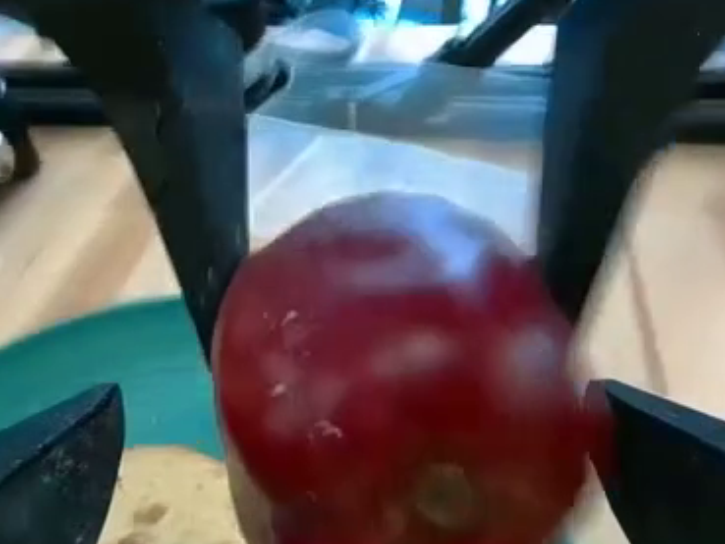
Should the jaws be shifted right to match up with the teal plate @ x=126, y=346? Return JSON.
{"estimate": false}

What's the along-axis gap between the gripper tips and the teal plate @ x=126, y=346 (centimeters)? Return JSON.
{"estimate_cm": 14.9}

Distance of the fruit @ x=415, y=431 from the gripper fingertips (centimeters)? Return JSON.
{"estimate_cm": 2.6}

